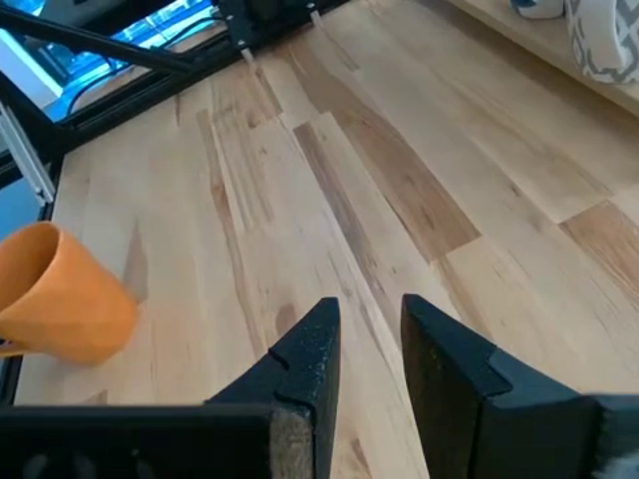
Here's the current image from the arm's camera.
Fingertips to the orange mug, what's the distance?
approximately 10.9 inches

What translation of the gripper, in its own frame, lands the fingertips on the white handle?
right 5.8 inches / up 3.4 inches / forward 7.0 inches

